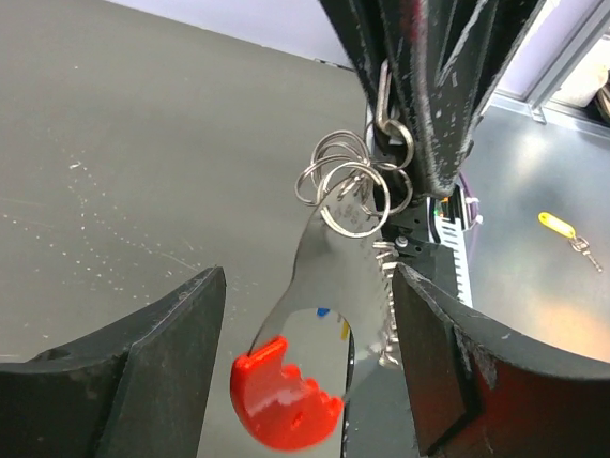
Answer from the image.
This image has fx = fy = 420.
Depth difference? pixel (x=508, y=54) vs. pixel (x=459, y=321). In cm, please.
About 3.5 centimetres further away.
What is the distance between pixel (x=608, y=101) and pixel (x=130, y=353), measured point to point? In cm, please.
approx 90.0 centimetres
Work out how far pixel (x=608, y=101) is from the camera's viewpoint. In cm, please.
72.9 centimetres from the camera.
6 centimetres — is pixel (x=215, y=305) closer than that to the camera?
no
